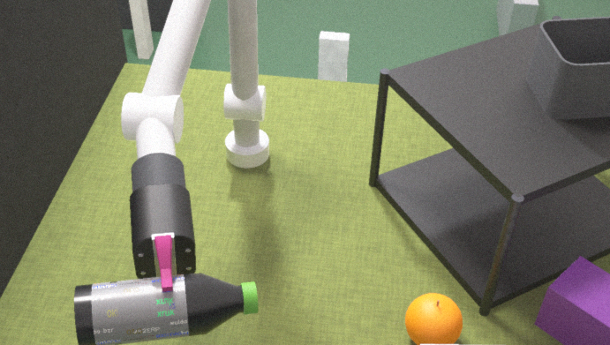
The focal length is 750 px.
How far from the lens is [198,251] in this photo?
106.4cm

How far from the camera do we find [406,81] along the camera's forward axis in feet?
3.32

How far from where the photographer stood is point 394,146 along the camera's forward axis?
1240mm

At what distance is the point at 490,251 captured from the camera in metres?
1.05

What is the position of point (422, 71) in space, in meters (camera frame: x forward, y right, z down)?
(1.031, 0.161, -0.139)

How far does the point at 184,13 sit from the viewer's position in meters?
0.85

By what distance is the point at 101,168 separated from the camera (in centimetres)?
119.1

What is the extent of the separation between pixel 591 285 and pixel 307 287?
0.36 metres

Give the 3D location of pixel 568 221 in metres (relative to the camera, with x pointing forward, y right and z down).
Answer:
(1.097, 0.385, 0.072)

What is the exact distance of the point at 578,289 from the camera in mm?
924

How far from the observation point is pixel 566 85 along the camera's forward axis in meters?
0.92

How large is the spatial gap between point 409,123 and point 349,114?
105mm

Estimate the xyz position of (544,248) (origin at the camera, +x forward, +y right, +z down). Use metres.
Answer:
(1.057, 0.337, 0.107)

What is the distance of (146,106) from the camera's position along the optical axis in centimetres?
81.6
